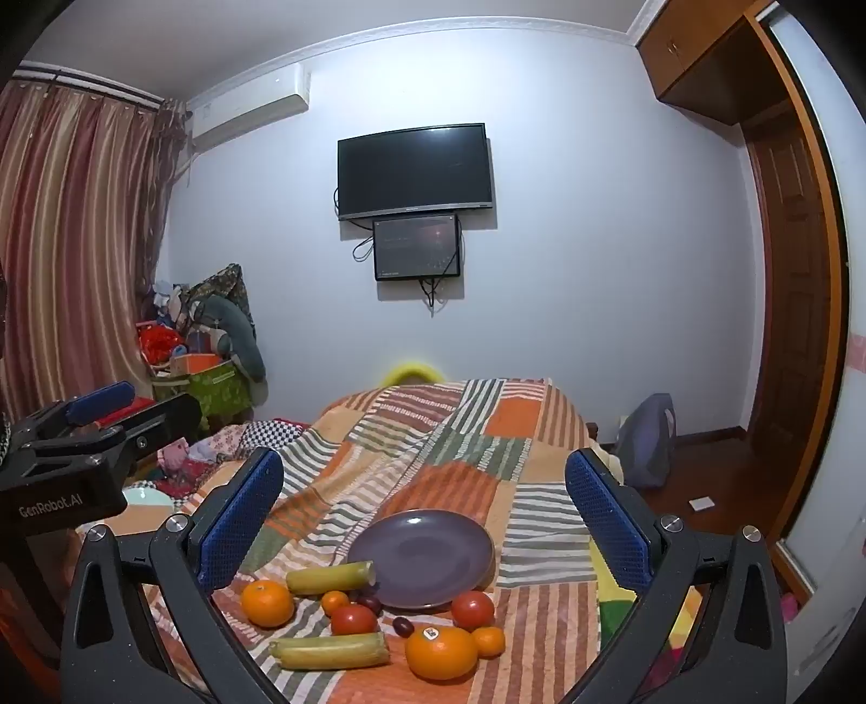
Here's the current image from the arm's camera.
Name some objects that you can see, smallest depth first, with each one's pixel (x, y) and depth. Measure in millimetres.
1. red tomato: [355, 619], 256 mm
2. orange fruit: [269, 604], 263 mm
3. red tomato: [471, 610], 270 mm
4. dark red grape: [401, 625], 271 mm
5. orange fruit: [331, 601], 290 mm
6. dark red grape: [371, 602], 293 mm
7. purple plate: [422, 559], 393 mm
8. gray backpack: [644, 447], 1246 mm
9. white air conditioner: [280, 93], 1266 mm
10. black flat-screen television: [445, 167], 1337 mm
11. small black monitor: [423, 247], 1423 mm

